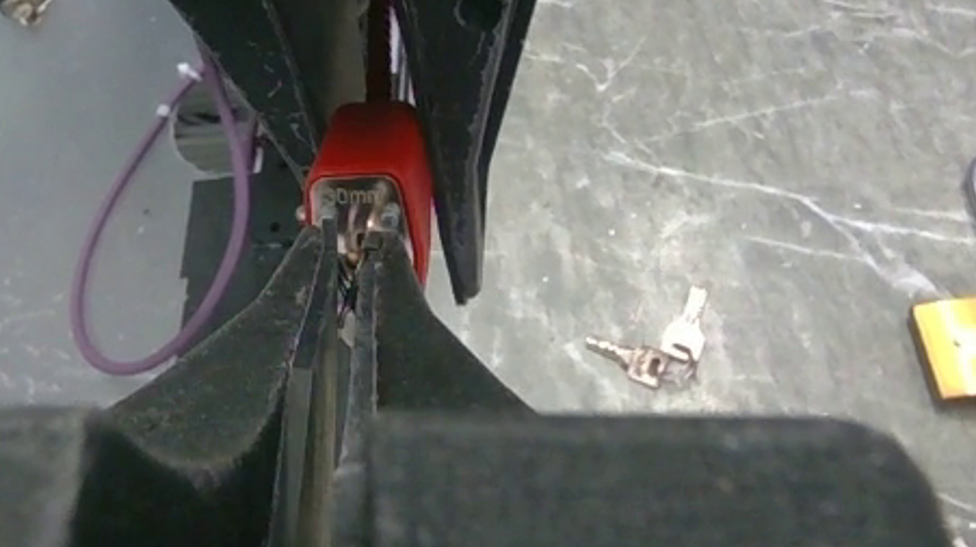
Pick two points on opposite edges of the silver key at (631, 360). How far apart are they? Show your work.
Actual size ≈ 4.0 cm
Edge pixels: (587, 346), (665, 372)
Size in the image = √((665 - 587)² + (372 - 346)²) = 82 px
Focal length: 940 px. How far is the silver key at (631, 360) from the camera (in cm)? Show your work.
Depth = focal length · actual size / size in the image = 940 · 4.0 / 82 = 45.9 cm
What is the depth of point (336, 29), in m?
0.194
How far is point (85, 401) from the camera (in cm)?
53.6
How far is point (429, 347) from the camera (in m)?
0.094
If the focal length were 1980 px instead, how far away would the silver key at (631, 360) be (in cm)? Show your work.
Depth = focal length · actual size / size in the image = 1980 · 4.0 / 82 = 96.6 cm
